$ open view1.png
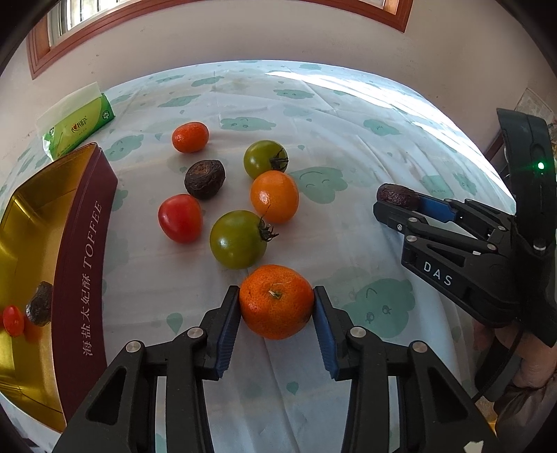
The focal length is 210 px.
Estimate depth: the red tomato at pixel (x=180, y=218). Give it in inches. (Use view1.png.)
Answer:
5.1 inches
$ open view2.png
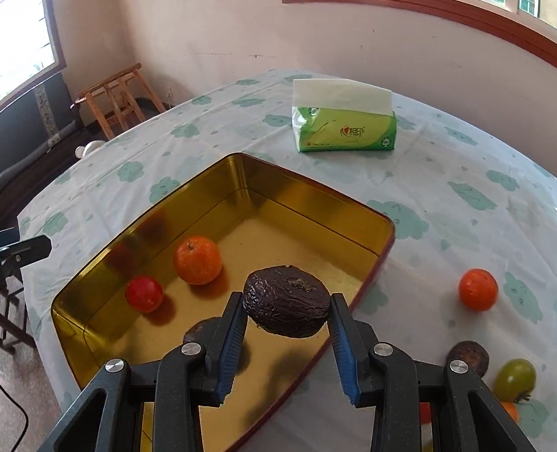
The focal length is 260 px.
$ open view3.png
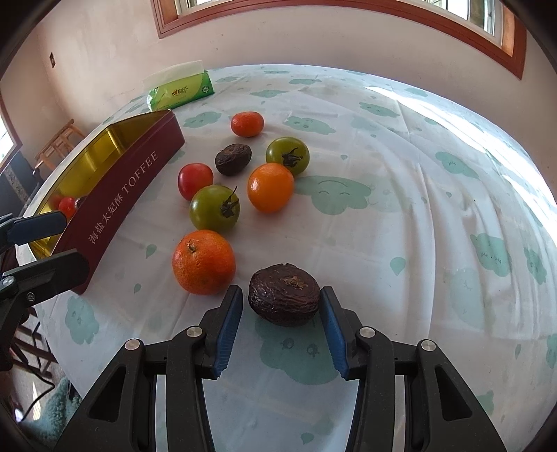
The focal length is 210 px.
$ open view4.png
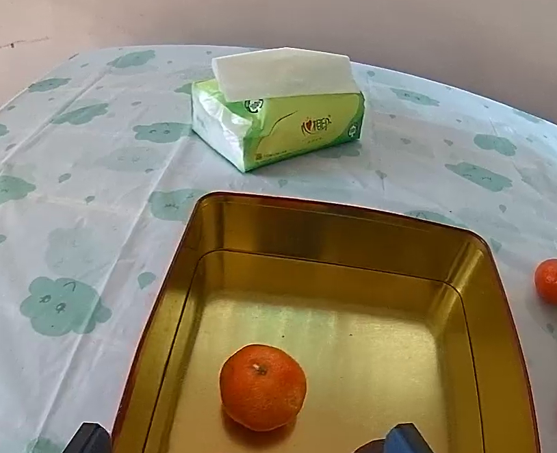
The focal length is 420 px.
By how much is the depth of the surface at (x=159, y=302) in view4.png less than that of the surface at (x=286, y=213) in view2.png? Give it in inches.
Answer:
3.1 inches
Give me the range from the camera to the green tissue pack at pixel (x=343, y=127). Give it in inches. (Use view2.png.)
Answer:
11.9 inches
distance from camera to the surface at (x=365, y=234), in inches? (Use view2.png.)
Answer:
8.3 inches
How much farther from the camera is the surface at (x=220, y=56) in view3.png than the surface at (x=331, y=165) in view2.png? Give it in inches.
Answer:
13.1 inches
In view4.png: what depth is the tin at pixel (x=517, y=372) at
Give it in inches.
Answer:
6.8 inches
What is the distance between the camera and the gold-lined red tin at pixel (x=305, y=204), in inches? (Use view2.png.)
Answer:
9.4 inches
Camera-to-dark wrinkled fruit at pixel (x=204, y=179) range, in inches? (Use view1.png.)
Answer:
6.0 inches
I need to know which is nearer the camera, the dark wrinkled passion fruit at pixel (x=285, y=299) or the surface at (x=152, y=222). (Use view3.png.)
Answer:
the dark wrinkled passion fruit at pixel (x=285, y=299)
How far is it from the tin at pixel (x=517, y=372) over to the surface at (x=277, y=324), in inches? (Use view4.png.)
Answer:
5.3 inches
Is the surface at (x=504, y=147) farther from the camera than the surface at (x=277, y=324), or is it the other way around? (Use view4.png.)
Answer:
the surface at (x=504, y=147)
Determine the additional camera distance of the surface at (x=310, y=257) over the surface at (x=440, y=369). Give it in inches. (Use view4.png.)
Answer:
1.9 inches
